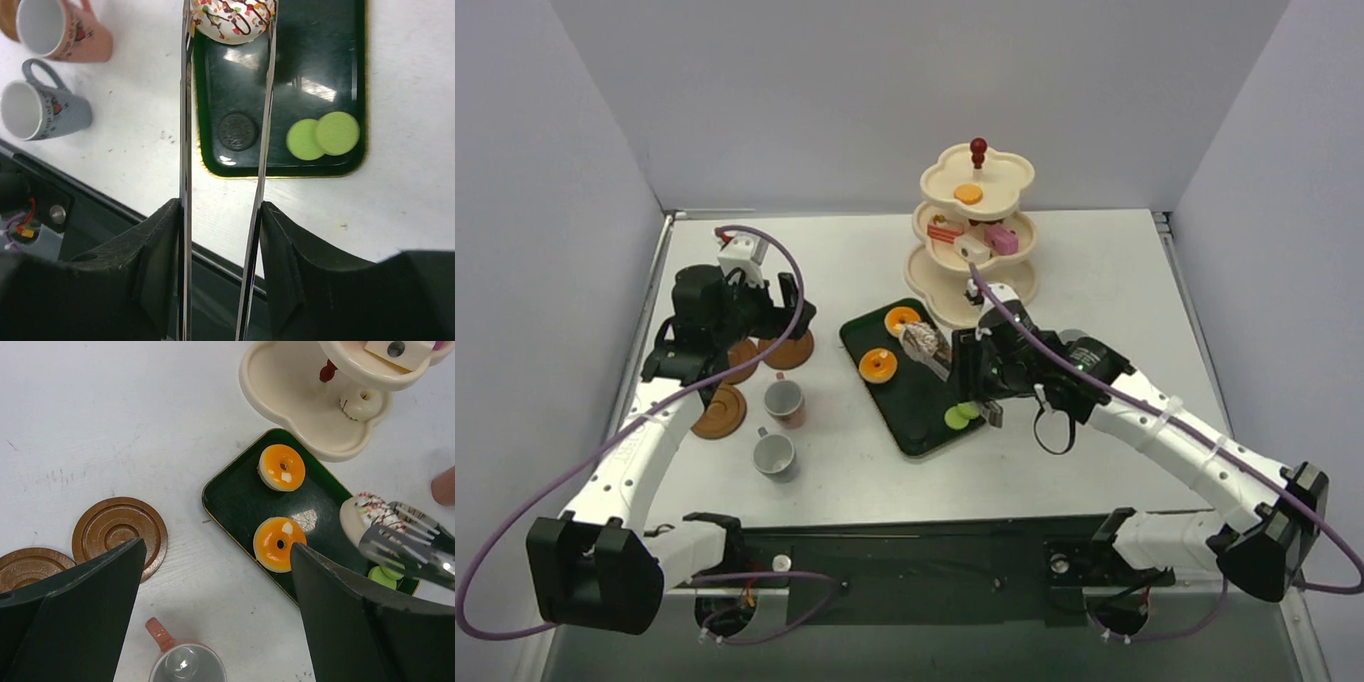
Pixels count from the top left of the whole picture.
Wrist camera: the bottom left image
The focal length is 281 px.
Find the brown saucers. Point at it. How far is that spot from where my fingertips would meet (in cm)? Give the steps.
Where the fingertips would meet: pixel (216, 547), depth ≈ 14.9 cm
Brown saucers: pixel (120, 532), depth ≈ 34.0 cm
Forward = object depth - fingertip depth = 34.0 - 14.9 = 19.1 cm
Right of the fingertips ≈ -12.4 cm
Down from the fingertips ≈ 0.5 cm
Distance = √(forward² + right² + down²) = √(19.1² + (-12.4)² + 0.5²) = 22.8 cm
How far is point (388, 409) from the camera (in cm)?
48.6
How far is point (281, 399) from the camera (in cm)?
44.1
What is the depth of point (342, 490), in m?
0.41
